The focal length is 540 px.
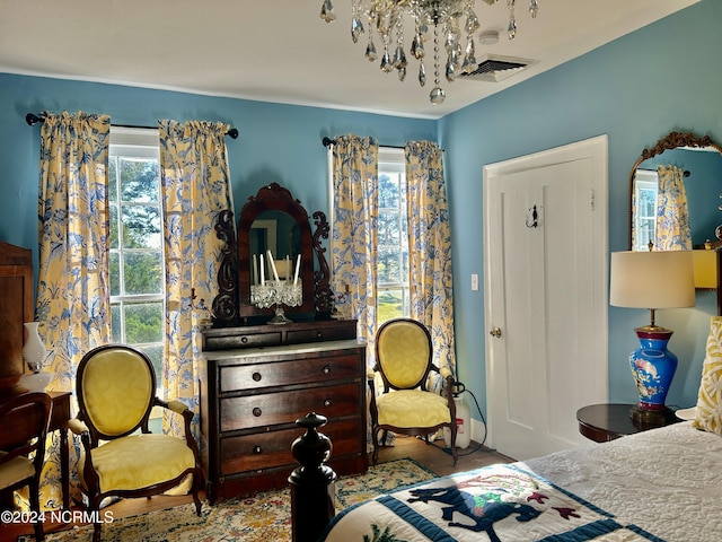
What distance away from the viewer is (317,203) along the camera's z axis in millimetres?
4129

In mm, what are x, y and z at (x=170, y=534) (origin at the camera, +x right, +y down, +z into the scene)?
(-1015, 1406, 2891)

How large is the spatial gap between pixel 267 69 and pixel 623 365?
2.71 metres

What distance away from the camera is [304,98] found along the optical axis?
13.0ft

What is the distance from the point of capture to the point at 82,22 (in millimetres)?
2611

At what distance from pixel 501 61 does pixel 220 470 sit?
2947mm

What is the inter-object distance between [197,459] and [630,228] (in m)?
2.71

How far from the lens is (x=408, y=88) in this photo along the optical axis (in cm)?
376

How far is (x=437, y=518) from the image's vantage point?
4.50 ft

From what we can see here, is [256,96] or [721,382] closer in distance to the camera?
[721,382]

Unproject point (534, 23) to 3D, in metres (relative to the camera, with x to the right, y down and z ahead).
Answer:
(0.87, -1.24, 2.72)

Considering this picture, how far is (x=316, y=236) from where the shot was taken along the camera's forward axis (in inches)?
156

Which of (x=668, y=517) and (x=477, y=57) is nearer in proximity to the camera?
(x=668, y=517)

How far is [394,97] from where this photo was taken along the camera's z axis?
3977 mm

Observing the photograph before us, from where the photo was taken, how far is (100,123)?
11.1 feet

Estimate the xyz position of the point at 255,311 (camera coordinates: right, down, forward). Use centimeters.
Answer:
(-72, 27, 371)

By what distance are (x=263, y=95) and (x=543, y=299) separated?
2404 mm

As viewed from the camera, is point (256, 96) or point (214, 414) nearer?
point (214, 414)

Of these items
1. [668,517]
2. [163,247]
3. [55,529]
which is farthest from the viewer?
[163,247]

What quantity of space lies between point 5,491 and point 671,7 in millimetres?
3983

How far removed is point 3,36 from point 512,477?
3.11 m

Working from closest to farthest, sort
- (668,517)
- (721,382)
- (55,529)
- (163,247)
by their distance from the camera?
1. (668,517)
2. (721,382)
3. (55,529)
4. (163,247)

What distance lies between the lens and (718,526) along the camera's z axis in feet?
4.31
